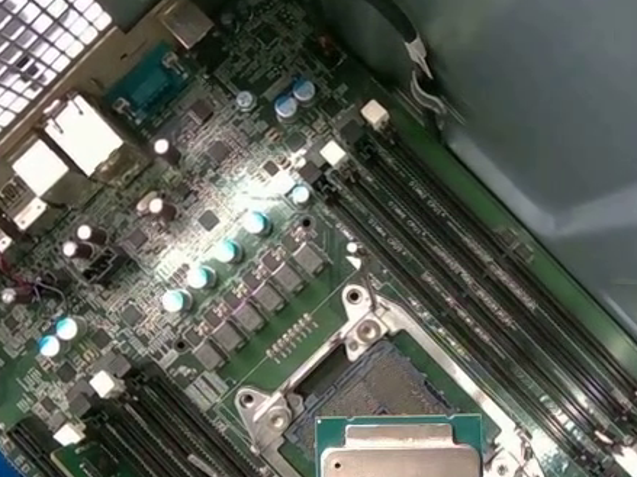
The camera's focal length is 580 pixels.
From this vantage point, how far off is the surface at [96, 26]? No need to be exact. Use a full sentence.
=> Measured from the camera, the surface at [96, 26] is 7 inches away.
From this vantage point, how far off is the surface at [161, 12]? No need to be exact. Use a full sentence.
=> Measured from the camera, the surface at [161, 12] is 8 inches away.
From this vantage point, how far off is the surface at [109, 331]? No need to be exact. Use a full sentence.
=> Measured from the camera, the surface at [109, 331] is 9 inches away.
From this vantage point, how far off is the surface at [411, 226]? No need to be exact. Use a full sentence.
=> Measured from the camera, the surface at [411, 226] is 8 inches away.
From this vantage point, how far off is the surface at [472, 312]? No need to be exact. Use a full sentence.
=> Measured from the camera, the surface at [472, 312] is 8 inches away.
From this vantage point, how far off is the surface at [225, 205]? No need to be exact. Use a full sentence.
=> Measured from the camera, the surface at [225, 205] is 9 inches away.
